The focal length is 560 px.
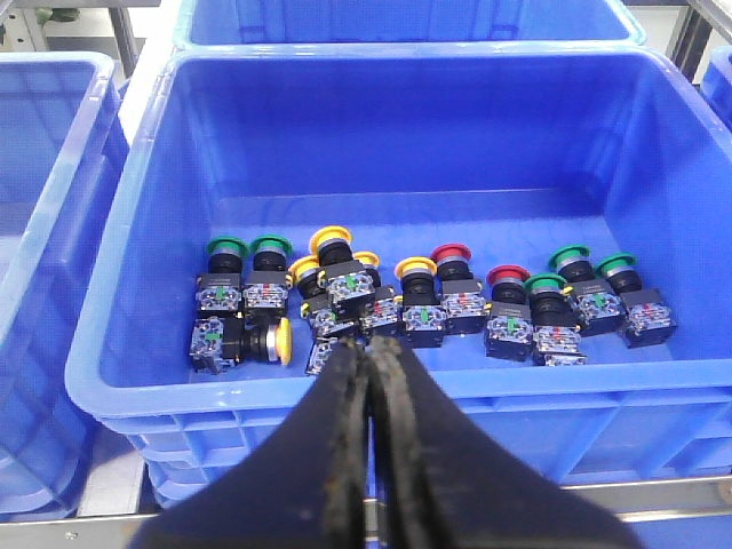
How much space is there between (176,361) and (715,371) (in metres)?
0.338

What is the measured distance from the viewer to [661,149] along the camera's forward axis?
1.569ft

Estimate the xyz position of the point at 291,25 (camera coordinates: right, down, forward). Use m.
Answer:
(-0.101, -0.300, 0.756)

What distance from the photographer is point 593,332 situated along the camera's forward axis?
47.9 centimetres

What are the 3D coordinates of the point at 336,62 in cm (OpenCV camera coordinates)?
(-2.5, -15.8, 47.4)

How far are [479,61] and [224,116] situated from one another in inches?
8.98

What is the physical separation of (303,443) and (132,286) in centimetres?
28.8

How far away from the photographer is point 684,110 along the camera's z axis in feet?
1.463

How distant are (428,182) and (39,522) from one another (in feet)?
1.400

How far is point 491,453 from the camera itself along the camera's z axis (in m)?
0.071

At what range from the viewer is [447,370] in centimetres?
46.2

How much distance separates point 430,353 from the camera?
1.548 feet

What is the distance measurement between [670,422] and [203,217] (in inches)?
15.54

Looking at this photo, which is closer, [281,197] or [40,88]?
[40,88]

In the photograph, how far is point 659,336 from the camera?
469mm

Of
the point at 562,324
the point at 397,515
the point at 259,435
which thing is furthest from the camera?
the point at 562,324

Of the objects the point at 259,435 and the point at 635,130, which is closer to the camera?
the point at 259,435

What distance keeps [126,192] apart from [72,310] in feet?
0.276

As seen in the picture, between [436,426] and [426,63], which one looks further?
[426,63]

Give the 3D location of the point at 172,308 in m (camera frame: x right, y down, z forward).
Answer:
(-0.140, 0.041, 0.407)

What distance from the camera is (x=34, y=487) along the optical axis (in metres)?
0.351

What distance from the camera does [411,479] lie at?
65 millimetres

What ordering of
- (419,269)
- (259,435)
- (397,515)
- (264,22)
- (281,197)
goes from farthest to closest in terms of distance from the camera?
(264,22)
(281,197)
(419,269)
(259,435)
(397,515)
